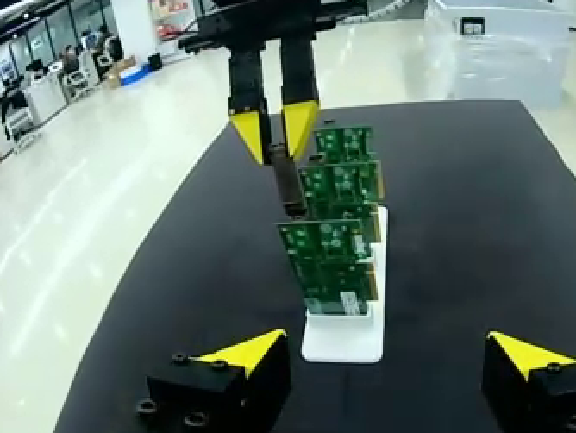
1. Would you say pixel (204, 273) or the small optical module at (288, 176) is farther from the camera?
Pixel (204, 273).
2. Pixel (218, 389) is how far from the camera? Measure in feet.
0.3 ft.
3. how about pixel (88, 254), is it farther than 4 ft from the camera
Answer yes or no.
Yes.
